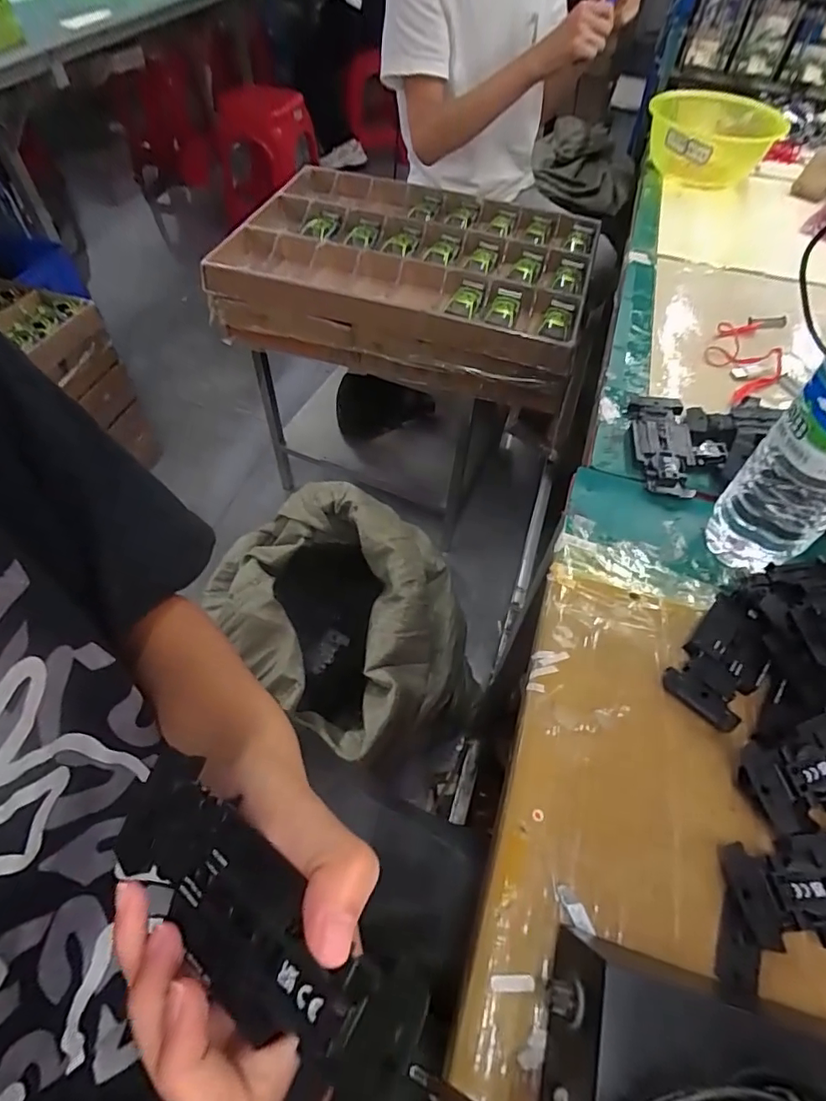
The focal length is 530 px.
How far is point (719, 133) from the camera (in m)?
0.759
